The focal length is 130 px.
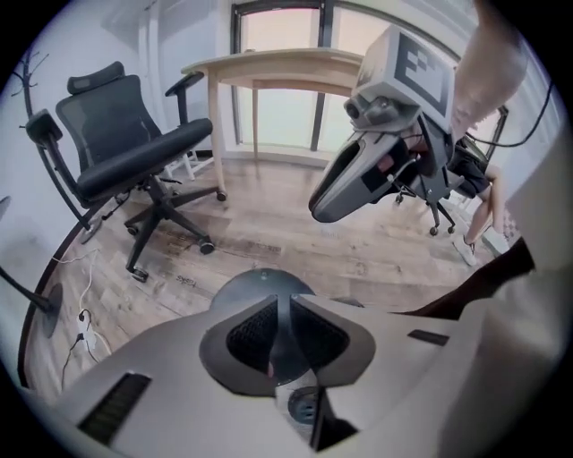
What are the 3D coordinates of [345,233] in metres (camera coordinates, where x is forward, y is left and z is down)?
(0.691, -0.324, 0.022)

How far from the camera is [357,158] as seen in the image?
9.9 cm

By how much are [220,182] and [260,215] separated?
343 mm

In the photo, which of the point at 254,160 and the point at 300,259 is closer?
the point at 300,259

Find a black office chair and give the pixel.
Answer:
[135,153]

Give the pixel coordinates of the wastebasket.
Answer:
[259, 287]

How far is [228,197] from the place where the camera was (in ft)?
2.818

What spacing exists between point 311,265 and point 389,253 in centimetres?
45.4

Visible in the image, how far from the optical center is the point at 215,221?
2.297 feet

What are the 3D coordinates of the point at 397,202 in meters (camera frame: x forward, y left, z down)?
(0.967, -0.976, -0.232)

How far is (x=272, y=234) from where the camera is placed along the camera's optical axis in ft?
2.154

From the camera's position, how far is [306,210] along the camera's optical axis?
796 millimetres

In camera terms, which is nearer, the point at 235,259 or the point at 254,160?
the point at 235,259

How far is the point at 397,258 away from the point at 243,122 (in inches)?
78.35

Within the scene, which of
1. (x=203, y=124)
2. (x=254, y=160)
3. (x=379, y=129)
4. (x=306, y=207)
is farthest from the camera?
(x=254, y=160)

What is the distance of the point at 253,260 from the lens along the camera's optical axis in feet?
1.821

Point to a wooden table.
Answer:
[268, 62]

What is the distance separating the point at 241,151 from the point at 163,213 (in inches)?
43.66

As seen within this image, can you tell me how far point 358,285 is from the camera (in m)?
0.496

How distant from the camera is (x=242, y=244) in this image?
60.7cm
